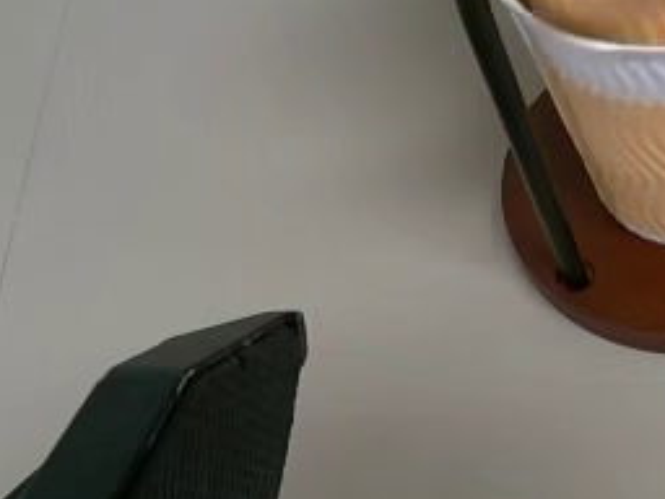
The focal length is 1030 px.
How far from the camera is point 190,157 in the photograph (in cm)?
33.3

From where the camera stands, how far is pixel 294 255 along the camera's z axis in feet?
0.97

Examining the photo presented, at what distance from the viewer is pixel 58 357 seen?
0.31 m

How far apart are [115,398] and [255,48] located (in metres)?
0.28

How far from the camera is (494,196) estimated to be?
282 millimetres

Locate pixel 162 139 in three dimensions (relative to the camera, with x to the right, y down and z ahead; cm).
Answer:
(-5.2, -3.5, 34.2)

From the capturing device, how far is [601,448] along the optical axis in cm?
23.7

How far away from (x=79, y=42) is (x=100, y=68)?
0.02 meters

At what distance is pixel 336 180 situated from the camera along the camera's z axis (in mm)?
305

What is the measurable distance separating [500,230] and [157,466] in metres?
0.21

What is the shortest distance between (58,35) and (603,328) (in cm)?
23.7

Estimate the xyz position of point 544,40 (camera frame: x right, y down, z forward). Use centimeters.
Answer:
(3.9, -3.9, 18.9)

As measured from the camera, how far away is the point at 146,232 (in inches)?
12.74

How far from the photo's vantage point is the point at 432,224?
0.28 m

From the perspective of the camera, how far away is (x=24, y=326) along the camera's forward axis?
0.32 m

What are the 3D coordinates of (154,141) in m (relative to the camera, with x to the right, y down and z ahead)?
(-0.055, -0.034, 0.342)

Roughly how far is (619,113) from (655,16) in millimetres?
30

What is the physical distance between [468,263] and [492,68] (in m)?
0.10
